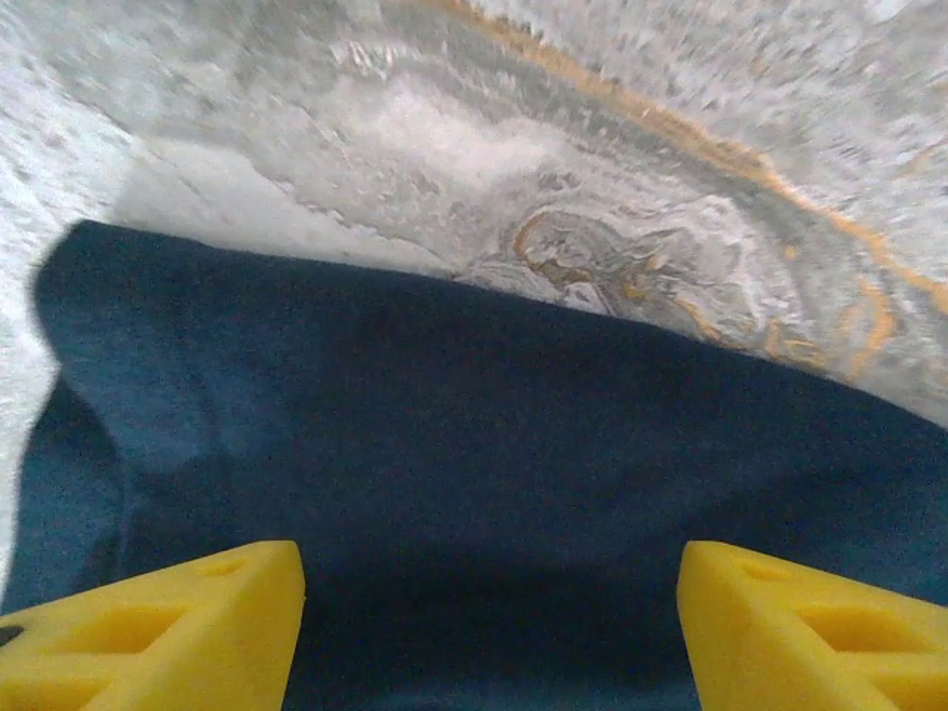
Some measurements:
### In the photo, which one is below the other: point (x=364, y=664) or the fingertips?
point (x=364, y=664)

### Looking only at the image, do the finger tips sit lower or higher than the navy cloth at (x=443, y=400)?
lower

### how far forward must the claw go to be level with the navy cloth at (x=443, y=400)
0.04 meters

